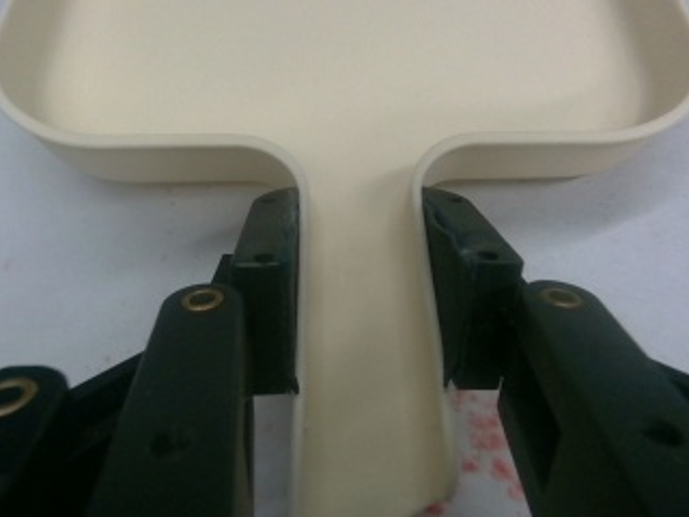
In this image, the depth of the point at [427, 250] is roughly 93 millimeters.
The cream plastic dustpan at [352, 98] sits 129 millimeters from the camera.
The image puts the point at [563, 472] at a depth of 58 millimeters.
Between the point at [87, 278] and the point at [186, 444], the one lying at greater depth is the point at [87, 278].
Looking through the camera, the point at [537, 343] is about 65 millimeters away.
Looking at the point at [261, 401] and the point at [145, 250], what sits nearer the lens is the point at [261, 401].
